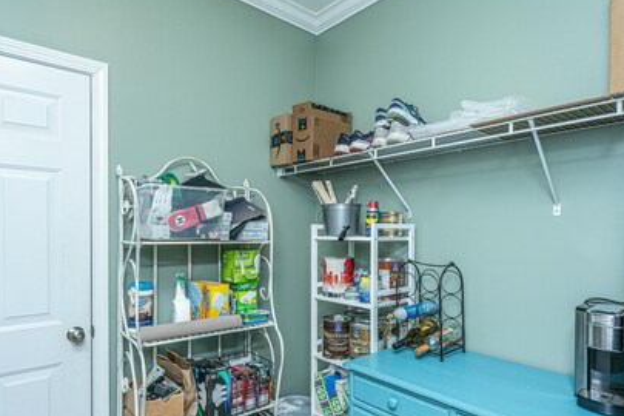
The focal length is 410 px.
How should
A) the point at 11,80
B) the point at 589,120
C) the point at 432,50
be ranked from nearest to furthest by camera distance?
the point at 589,120 < the point at 11,80 < the point at 432,50

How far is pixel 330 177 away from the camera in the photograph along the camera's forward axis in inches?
109

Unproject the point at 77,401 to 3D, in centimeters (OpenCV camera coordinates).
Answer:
(-109, 90, 185)

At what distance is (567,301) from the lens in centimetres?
162

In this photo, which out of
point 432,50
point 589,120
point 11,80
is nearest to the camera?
point 589,120

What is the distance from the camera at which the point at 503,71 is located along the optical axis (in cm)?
191

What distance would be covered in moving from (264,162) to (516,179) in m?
1.44

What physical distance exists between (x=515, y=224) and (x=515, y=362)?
0.61m

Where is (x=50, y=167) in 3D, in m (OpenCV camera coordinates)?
(-1.15, -0.17, 1.84)

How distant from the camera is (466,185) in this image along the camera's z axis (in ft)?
6.60

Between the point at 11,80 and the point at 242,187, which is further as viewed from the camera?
the point at 242,187

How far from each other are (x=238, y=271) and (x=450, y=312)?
109cm

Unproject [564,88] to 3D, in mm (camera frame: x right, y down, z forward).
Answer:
(1038, -483, 1702)

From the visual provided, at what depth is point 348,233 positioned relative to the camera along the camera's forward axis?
7.06ft

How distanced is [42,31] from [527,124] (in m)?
2.06

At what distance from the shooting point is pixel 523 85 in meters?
1.83

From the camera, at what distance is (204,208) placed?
1.90 metres

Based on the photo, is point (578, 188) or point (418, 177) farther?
point (418, 177)

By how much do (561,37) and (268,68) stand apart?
1.60 meters

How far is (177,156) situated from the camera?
87.1 inches

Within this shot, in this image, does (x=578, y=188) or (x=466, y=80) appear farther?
(x=466, y=80)

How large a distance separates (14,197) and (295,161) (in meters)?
1.37

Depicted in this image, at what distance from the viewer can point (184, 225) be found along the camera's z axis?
1.84 m
